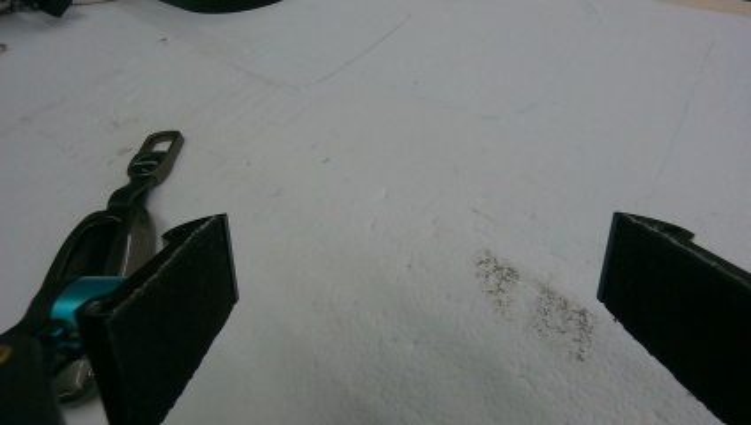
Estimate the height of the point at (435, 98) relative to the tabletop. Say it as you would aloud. Zero inches.
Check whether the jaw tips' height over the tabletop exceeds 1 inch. Yes.
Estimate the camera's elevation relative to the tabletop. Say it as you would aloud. Six inches.
